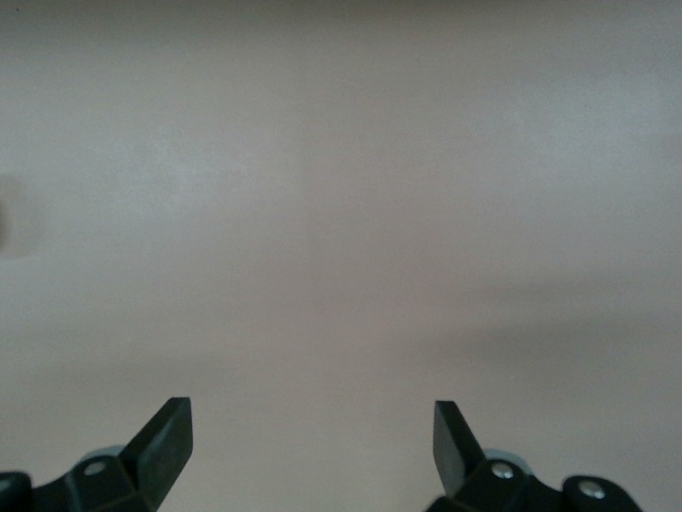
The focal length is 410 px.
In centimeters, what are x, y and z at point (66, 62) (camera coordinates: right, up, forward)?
(-37.9, 26.7, 55.8)

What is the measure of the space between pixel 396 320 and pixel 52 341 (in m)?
0.510

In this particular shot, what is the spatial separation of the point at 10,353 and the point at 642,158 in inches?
37.20

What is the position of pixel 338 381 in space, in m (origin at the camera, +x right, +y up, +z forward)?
(-0.008, -0.181, 0.603)

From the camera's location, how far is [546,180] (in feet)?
1.833

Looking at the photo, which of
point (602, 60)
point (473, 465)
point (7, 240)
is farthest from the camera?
point (7, 240)

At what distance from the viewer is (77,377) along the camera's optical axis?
61.3 cm

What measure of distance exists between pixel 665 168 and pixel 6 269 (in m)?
0.937

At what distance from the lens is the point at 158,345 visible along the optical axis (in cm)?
60.4

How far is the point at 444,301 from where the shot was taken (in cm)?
58.3

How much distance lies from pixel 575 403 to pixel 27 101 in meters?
0.887

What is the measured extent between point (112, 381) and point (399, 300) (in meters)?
0.444

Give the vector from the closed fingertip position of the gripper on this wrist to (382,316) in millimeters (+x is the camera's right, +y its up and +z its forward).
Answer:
(65, -24, 425)

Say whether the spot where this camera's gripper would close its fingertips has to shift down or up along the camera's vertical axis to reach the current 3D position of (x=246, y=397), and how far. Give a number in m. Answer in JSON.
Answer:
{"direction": "down", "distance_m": 0.147}

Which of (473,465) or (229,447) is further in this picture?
(229,447)

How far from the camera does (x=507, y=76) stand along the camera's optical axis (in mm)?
544

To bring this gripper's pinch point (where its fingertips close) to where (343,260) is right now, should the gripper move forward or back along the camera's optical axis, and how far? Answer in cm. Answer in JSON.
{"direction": "forward", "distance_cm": 41.6}

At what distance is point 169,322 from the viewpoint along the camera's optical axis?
0.599 metres

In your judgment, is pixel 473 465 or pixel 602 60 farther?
pixel 602 60

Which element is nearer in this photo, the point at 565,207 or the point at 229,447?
the point at 565,207

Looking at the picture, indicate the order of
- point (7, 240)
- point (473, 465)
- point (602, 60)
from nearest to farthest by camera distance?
point (473, 465) < point (602, 60) < point (7, 240)

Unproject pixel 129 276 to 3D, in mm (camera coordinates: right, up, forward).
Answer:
(-309, -28, 592)

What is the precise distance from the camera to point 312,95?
21.81 inches

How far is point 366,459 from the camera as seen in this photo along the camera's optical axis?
0.618m

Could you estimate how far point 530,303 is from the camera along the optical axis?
1.902 ft

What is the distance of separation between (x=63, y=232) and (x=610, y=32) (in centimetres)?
79.5

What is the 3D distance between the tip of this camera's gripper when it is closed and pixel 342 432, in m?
0.492
